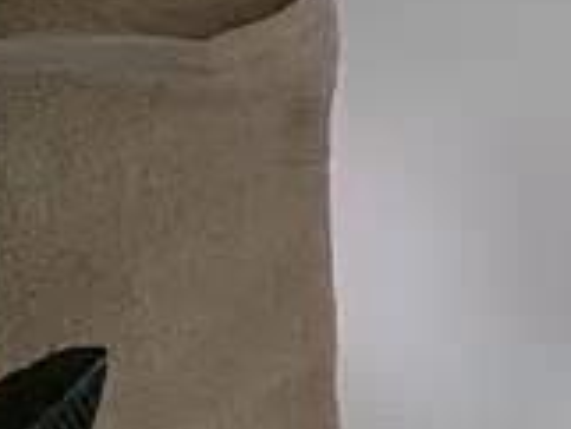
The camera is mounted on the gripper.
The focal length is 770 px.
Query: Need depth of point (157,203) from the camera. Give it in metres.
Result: Close to 0.282 metres.
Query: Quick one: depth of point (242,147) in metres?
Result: Its depth is about 0.294 metres.
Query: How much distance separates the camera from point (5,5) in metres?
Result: 0.228 metres from the camera.
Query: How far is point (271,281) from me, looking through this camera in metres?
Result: It's about 0.327 metres away.
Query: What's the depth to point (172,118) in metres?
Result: 0.271 metres, roughly.
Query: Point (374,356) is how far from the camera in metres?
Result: I'd estimate 0.397 metres.
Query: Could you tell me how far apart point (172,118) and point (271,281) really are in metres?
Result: I get 0.089 metres.
